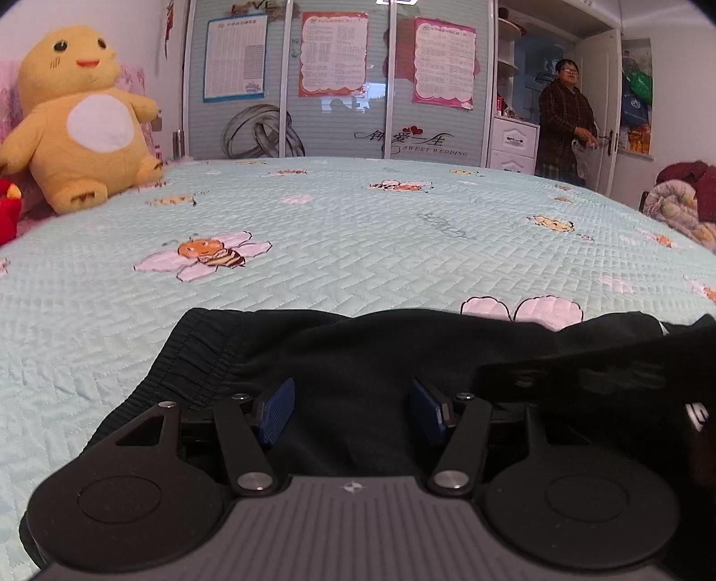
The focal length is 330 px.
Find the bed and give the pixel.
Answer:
(358, 250)

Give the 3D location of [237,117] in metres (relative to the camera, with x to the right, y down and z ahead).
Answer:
(-0.731, -1.189, 1.788)

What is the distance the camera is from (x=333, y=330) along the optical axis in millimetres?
157

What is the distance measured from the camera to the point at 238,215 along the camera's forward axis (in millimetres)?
448

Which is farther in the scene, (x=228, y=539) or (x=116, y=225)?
(x=116, y=225)

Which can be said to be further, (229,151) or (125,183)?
(229,151)

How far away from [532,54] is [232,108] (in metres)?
2.624

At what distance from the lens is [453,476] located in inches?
2.38

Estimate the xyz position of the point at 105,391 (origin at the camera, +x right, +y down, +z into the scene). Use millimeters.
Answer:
(-142, 51, 147)

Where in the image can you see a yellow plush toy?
(81, 121)

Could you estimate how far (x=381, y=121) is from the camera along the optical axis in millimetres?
1878

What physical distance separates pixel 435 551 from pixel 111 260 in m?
0.397

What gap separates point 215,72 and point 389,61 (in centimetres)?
111.5

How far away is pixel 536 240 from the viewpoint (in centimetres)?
42.4

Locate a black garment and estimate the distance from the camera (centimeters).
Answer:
(358, 358), 14.9 centimeters

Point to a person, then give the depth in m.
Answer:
(566, 121), 1.680 m

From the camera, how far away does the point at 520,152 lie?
1941 millimetres

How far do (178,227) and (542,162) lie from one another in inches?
96.06

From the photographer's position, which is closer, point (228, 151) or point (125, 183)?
point (125, 183)

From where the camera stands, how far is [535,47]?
2000 millimetres

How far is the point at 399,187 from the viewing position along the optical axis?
26.60 inches
